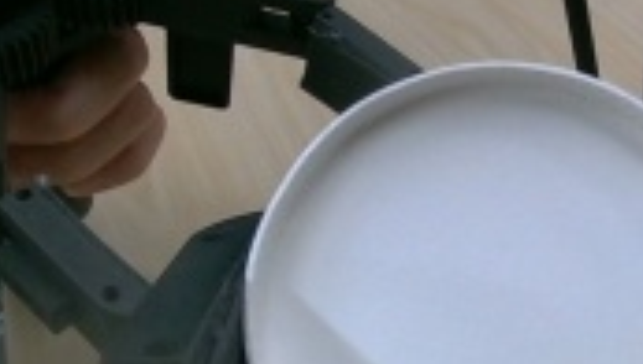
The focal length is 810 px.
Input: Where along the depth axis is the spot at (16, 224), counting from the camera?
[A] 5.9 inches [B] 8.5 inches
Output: [A]
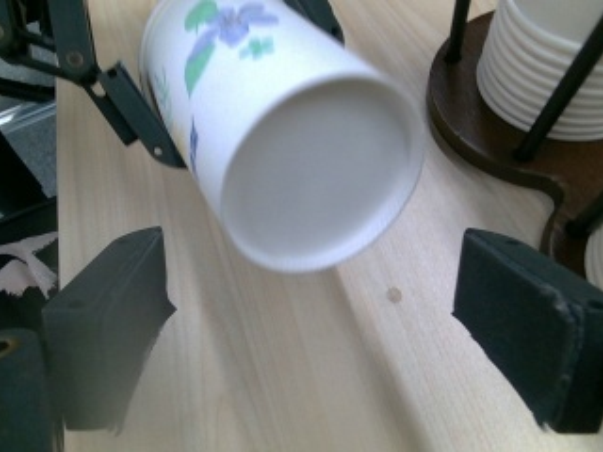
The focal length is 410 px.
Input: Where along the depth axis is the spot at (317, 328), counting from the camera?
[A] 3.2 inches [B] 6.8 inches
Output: [B]
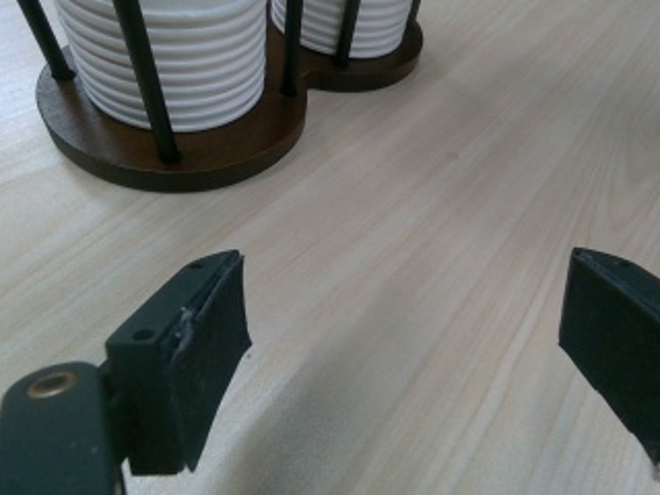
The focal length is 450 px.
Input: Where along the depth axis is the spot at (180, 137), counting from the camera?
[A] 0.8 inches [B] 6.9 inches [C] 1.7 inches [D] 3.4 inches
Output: [B]
